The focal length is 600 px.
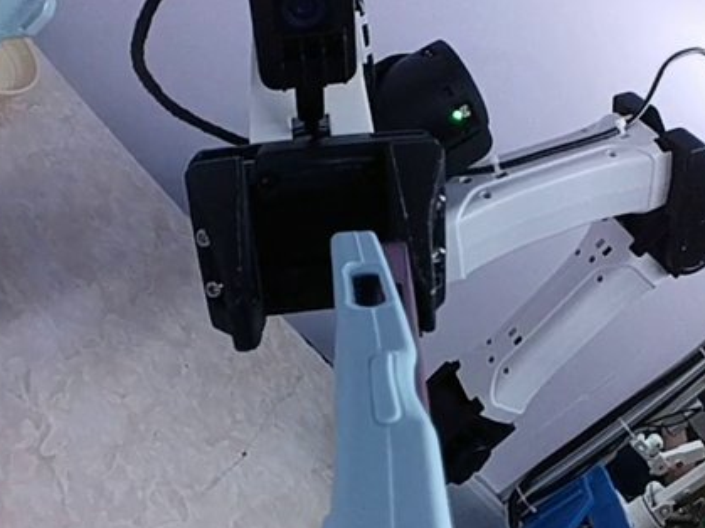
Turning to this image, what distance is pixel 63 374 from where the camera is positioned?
1.168 feet

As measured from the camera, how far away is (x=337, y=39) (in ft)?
0.641

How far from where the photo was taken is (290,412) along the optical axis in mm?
548

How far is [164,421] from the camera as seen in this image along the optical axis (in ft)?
1.330

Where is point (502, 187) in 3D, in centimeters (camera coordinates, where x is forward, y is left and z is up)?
(36.9, -9.5, 4.9)

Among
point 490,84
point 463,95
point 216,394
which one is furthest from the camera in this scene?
point 490,84

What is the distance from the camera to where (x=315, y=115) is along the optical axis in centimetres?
22.7

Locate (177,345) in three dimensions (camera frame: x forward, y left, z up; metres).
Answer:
(0.482, 0.147, -0.067)

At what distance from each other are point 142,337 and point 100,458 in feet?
0.440

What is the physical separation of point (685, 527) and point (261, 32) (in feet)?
13.990

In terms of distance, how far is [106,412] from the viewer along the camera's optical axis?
364 mm

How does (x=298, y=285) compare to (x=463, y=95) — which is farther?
(x=463, y=95)

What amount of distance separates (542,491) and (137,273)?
0.616 m

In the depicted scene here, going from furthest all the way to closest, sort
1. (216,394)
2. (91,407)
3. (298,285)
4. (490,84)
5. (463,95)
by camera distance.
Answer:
(490,84) > (216,394) > (91,407) > (463,95) > (298,285)

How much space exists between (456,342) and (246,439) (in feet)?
1.210

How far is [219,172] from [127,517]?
229 millimetres

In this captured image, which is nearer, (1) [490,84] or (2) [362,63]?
(2) [362,63]

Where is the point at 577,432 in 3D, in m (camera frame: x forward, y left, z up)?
(0.754, -0.309, -0.231)

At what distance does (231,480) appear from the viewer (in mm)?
415

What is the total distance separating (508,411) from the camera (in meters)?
0.521

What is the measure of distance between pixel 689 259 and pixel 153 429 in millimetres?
438

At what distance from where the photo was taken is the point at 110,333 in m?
0.424

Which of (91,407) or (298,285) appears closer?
(298,285)
